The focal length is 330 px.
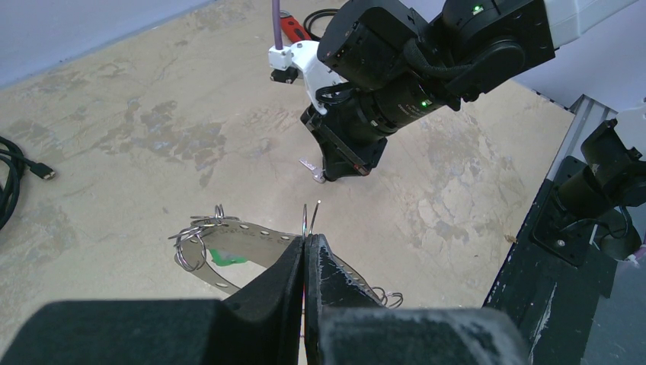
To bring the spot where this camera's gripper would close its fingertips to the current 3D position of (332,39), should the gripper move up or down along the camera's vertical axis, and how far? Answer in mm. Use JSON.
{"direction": "up", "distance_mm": 142}

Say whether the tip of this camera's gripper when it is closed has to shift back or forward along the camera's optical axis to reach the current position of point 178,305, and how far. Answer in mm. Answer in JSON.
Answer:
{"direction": "back", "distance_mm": 114}

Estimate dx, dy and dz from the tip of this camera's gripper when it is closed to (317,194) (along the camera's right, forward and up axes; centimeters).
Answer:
(-0.7, 29.8, 1.2)

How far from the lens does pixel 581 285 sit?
412 mm

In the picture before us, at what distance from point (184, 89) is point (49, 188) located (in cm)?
23.0

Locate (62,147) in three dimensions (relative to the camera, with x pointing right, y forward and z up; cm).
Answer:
(-35.7, 43.5, 5.0)

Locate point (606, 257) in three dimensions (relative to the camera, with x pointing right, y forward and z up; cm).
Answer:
(37.7, 43.9, -9.8)

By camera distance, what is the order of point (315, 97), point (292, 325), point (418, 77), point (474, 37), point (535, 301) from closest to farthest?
1. point (292, 325)
2. point (474, 37)
3. point (418, 77)
4. point (315, 97)
5. point (535, 301)

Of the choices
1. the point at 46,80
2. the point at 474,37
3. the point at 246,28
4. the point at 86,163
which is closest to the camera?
the point at 474,37

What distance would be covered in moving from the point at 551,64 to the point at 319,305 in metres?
0.764

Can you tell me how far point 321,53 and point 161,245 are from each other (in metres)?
0.283

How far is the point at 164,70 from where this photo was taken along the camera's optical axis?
542 mm

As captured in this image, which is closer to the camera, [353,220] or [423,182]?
[353,220]

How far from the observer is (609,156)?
15.19 inches

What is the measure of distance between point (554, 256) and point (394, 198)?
0.226m

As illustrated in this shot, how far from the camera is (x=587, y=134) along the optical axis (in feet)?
1.903

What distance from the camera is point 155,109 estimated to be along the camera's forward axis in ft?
1.612

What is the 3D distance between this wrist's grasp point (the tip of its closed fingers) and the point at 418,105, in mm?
189

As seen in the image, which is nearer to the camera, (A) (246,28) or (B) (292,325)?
(B) (292,325)

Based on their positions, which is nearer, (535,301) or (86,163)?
(535,301)

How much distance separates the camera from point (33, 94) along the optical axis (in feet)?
1.569

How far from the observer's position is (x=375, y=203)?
450mm

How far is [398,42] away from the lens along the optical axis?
0.248 meters

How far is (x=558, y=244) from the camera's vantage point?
1.440ft

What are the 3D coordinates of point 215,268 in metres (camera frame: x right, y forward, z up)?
(-0.128, 0.369, -0.095)

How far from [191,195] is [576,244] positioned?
520 millimetres

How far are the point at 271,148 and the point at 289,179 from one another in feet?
0.193
